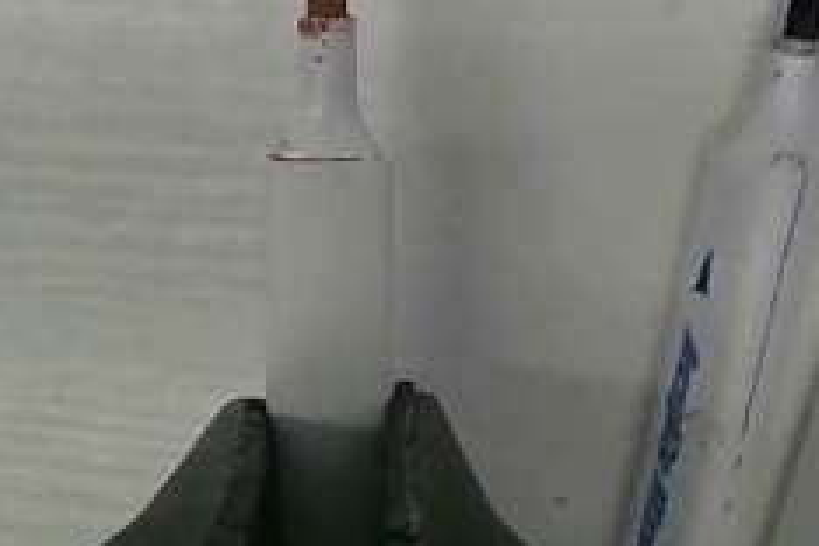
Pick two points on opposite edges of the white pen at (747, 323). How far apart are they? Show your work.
Physical size ~ 1.2 cm
Opposite edges: (677, 308), (790, 332)
Size in the image = sqrt((790 - 677)**2 + (332 - 308)**2) = 116 px
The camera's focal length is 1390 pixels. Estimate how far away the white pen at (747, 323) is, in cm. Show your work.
Depth = focal length * physical size / size in the image = 1390 * 1.2 / 116 = 14.4 cm
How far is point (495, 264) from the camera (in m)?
0.16
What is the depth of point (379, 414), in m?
0.14
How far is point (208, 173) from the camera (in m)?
0.16
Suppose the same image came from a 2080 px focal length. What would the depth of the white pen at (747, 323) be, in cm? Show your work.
Depth = focal length * physical size / size in the image = 2080 * 1.2 / 116 = 21.5 cm
